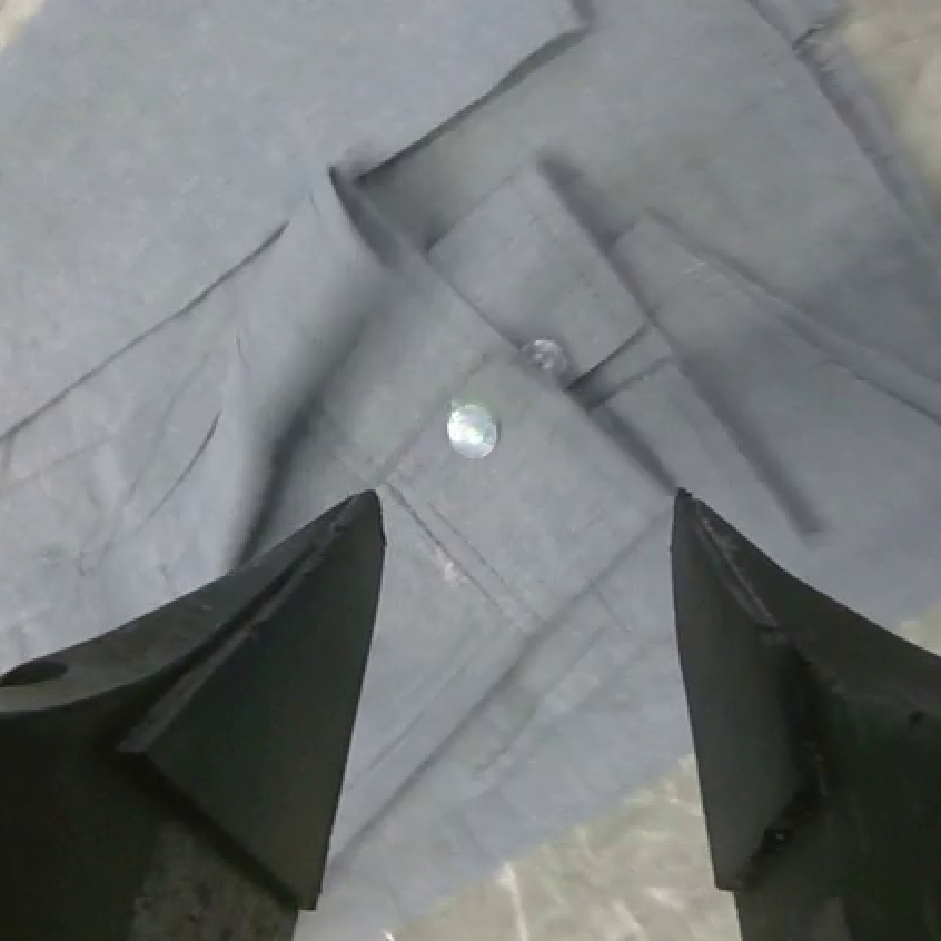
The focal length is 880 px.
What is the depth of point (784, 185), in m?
0.200
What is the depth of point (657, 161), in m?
0.203
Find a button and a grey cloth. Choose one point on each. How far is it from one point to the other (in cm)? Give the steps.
Button: at (474, 432), depth ≈ 22.7 cm
Grey cloth: at (321, 147), depth ≈ 22.0 cm
Offset in the image plane ≈ 8.1 cm
Depth offset = 22.7 − 22.0 = 0.7 cm
Total distance = √(offset in the image plane² + depth offset²) = √(8.1² + 0.7²) = 8.1 cm
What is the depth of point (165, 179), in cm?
23.2
